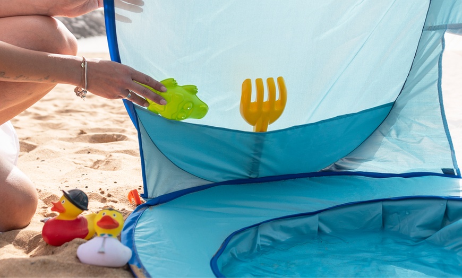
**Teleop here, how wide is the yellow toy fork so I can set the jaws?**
0.3 feet

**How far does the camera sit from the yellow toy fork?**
4.6 feet

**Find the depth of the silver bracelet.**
4.3 feet

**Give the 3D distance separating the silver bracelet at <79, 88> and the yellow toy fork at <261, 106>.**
1.1 feet

